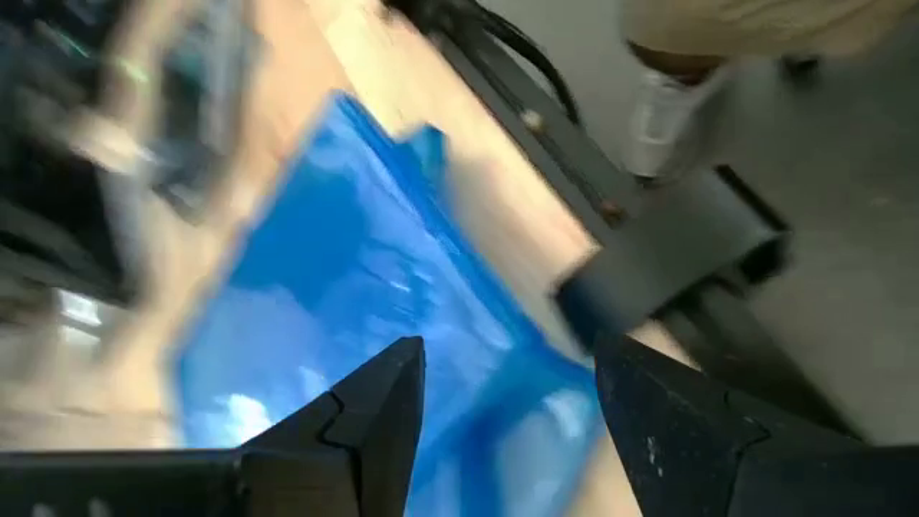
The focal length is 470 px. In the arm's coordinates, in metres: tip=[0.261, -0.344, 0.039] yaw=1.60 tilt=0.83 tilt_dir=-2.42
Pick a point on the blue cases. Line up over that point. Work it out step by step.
Blue cases: at (374, 302)
Where the gripper would land: (532, 348)
Error right in the picture ~ -0.055 m
Error up in the picture ~ 0.018 m
Picture right, in the arm's axes = (cos(yaw), sin(yaw)) = (cos(1.60), sin(1.60)) = (-0.029, 1.000)
Picture up, in the arm's axes = (-sin(yaw), cos(yaw)) = (-1.000, -0.029)
Move = error right * picture right + error up * picture up = -0.055 * (-0.029, 1.000) + 0.018 * (-1.000, -0.029) = (-0.016, -0.056) m
Goal = tip + move = (0.261, -0.344) + (-0.016, -0.056) = (0.245, -0.400) m
Length of the move = sqrt((-0.016)**2 + (-0.056)**2) = 0.058 m
Lined up before the move (within 0.02 m)? 0.058 >= 0.02, so no
